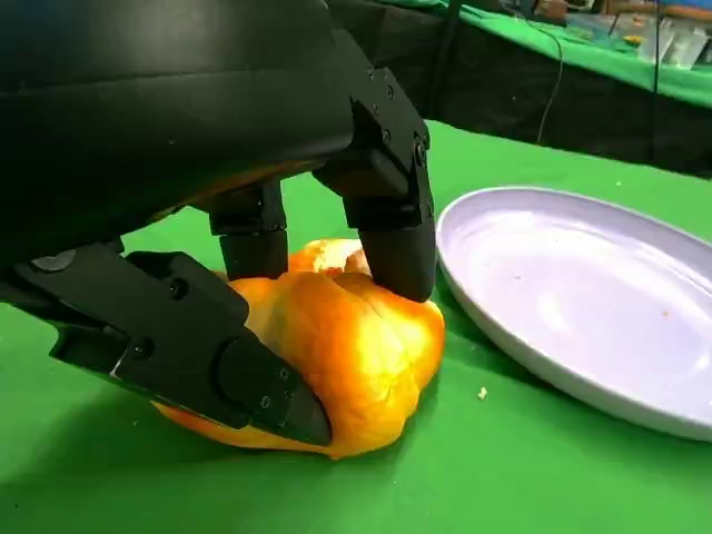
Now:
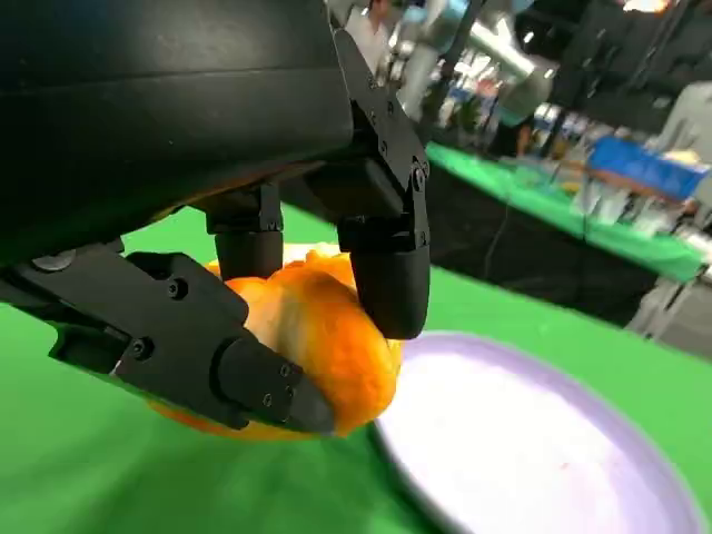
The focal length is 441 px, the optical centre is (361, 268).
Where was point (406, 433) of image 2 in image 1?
[487, 293]
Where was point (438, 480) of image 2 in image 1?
[532, 337]
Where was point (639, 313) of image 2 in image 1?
out of view
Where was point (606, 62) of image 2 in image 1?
out of view
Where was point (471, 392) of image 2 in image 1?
[552, 249]
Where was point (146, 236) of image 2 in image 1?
hidden
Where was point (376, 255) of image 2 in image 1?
moved
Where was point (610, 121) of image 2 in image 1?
out of view
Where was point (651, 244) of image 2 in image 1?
out of view
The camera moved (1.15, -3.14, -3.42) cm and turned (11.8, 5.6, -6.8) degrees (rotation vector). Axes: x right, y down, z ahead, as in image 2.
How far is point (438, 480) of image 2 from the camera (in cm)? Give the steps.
Match in image 1: (532, 337)
Lens distortion: small
Without the rotation = (532, 337) rotated by (-11.8, -5.6, 6.8) degrees = (478, 449)
Disparity in x = 478 - 438 = 40 px
Pixels from centre = 478 - 361 = 117 px
Depth = (focal length × move right - pixels from centre × move ahead) / disparity = (441 × 1.15 - 117 × (-3.42)) / 40 = (507.15 - (-400.14)) / 40 = 907.29 / 40 = 22.7 cm
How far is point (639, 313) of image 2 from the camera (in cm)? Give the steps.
Match in image 1: out of view, so can't triangulate
Estimated depth ≈ 97.7 cm
